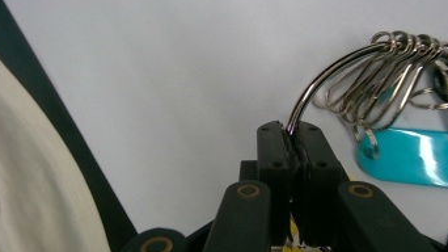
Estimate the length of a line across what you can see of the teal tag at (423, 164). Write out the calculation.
Physical size ≈ 2.2 cm
Endpoints: (421, 184), (427, 131)
Size in pixels = √((427 - 421)² + (184 - 131)²) = 53 px
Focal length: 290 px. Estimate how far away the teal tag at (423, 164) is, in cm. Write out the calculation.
Distance = focal length · physical size / size in pixels = 290 · 2.2 / 53 = 12.0 cm
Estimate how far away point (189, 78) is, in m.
0.139
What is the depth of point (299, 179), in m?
0.085
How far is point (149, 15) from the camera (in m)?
0.142
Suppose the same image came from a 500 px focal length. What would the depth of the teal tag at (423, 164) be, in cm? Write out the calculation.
Distance = focal length · physical size / size in pixels = 500 · 2.2 / 53 = 20.8 cm
